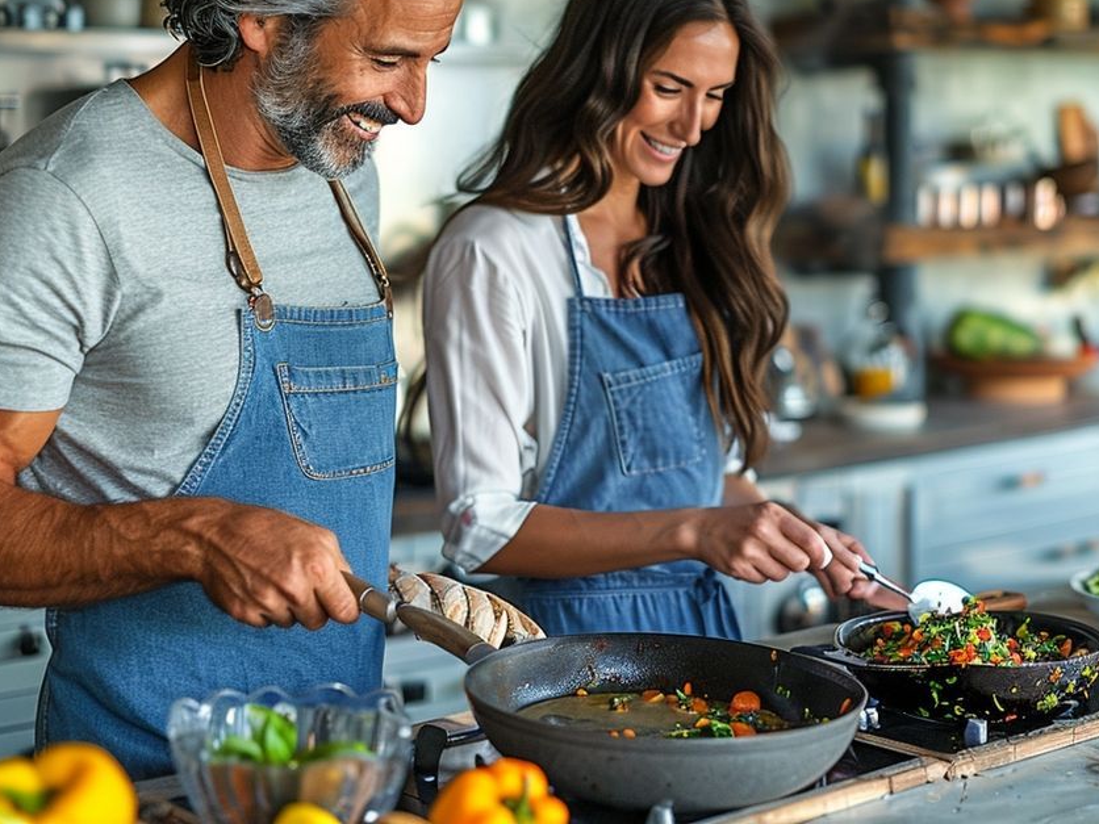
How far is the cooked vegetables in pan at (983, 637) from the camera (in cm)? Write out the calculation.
Opposite edges: (863, 649), (1079, 649)
Real size ≈ 25.9 cm
Apparent size = 1079 - 863 = 216 px
Focal length ≈ 1780 px
Depth = focal length × real size / apparent size = 1780 × 25.9 / 216 = 213.4 cm
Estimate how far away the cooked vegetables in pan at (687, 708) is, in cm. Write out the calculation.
Opposite edges: (527, 718), (819, 720)
Real size ≈ 31.0 cm
Apparent size = √((819 - 527)² + (720 - 718)²) = 292 px
Depth = focal length × real size / apparent size = 1780 × 31.0 / 292 = 189.0 cm
